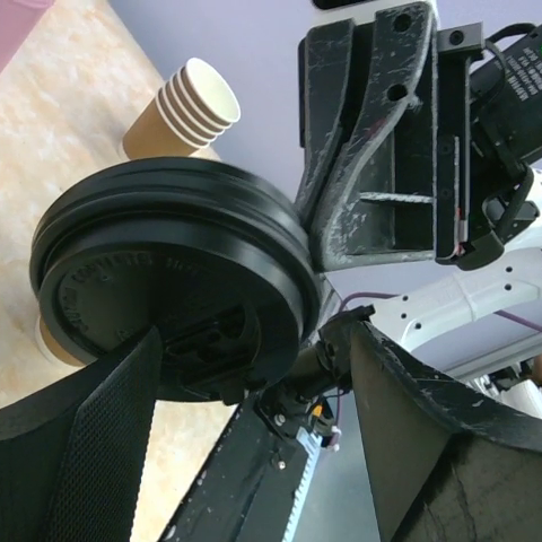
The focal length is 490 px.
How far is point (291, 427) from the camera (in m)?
0.599
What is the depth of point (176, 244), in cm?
11.9
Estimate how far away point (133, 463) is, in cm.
11.4
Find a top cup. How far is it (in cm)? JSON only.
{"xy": [206, 89], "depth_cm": 55.4}
